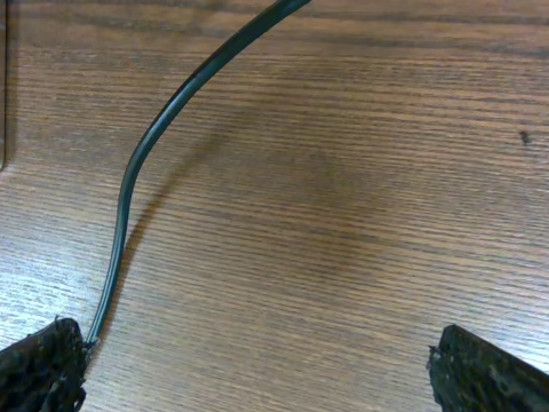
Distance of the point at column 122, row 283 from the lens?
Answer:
6.5 in
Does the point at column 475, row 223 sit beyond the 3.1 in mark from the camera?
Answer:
Yes
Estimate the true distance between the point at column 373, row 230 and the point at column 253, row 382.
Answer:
3.1 in
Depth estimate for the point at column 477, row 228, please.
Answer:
5.1 in
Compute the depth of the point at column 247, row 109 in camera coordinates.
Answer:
5.7 in
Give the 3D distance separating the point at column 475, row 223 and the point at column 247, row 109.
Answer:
3.7 in
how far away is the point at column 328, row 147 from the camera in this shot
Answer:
5.5 in
